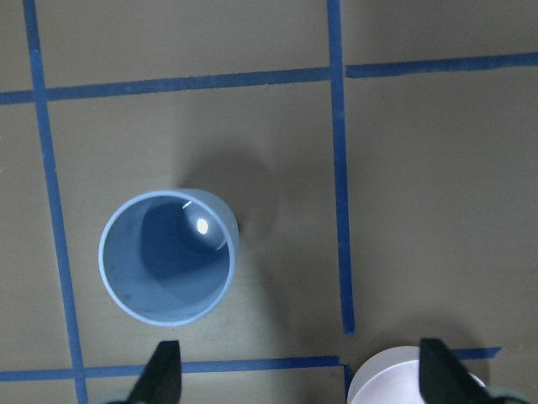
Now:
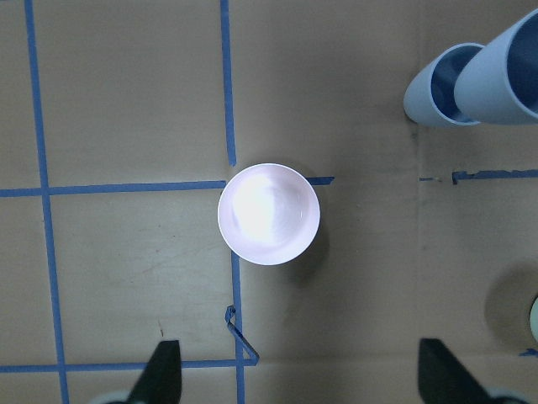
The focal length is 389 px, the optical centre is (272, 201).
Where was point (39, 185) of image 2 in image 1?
[69, 365]
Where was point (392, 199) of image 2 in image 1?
out of view
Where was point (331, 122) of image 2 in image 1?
[500, 270]
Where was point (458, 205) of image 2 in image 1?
out of view
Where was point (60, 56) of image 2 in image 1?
[94, 185]
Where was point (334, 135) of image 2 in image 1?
[504, 288]
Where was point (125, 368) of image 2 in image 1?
out of view
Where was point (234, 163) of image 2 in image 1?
[351, 329]
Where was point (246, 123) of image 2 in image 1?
[372, 274]
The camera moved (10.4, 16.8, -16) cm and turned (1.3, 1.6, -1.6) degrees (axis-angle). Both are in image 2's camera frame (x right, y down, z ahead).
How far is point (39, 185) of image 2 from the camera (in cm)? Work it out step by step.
In image 1: (69, 365)
Lens distortion: small
With the camera's turn undone = (69, 365) rotated by (-1.3, -1.6, 1.6) degrees = (48, 372)
Shift in y = 372 − 185 = 187 px
Pixels from centre = 372 − 201 = 171 px
Depth = (focal length × move down − pixels from centre × move ahead) ÷ shift = (389 × 16.8 − 171 × (-16)) ÷ 187 = (6535.2 − (-2736)) ÷ 187 = 9271.2 ÷ 187 = 49.6 cm
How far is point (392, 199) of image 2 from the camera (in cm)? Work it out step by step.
In image 1: out of view, so can't triangulate
Depth by eye ≈ 49.5 cm
